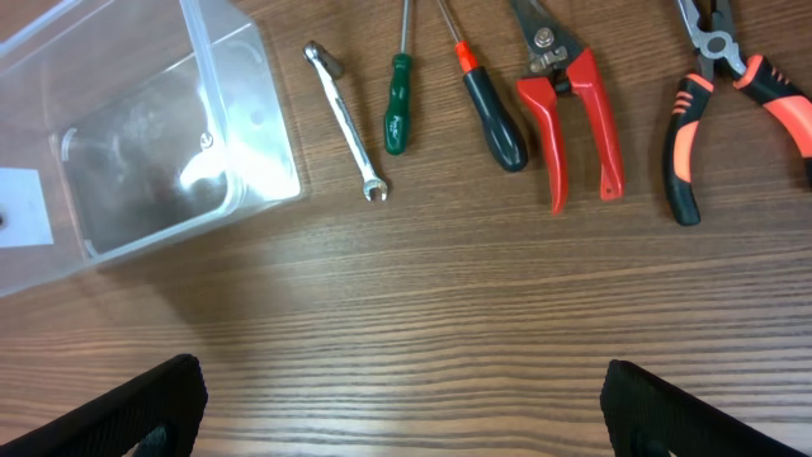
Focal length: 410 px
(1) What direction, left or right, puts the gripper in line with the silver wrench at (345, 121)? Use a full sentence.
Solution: Relative to the gripper, the silver wrench at (345, 121) is on the left.
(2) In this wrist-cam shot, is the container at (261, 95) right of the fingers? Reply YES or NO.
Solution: NO
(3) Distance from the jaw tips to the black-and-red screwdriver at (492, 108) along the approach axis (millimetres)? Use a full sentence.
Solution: The forward offset of the black-and-red screwdriver at (492, 108) from the gripper's fingertips along the tool axis is 218 mm.
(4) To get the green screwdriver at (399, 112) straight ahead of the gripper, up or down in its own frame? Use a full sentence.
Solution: In the gripper frame, pointing straight at the green screwdriver at (399, 112) requires the gripper to move up.
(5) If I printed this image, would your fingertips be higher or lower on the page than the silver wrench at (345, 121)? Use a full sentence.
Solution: The fingertips are lower in the image.
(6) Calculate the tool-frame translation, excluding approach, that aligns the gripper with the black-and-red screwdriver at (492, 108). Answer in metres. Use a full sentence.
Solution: The alignment correction needed for the black-and-red screwdriver at (492, 108) in the end effector's frame is 0.061 m to the right and 0.028 m up.
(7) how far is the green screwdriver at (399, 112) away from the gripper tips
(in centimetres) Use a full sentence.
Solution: The gap from the gripper tips to the green screwdriver at (399, 112) is around 23.9 cm.
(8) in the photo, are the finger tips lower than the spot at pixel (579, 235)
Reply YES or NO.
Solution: YES.
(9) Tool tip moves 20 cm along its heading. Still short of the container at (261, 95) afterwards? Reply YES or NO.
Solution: YES
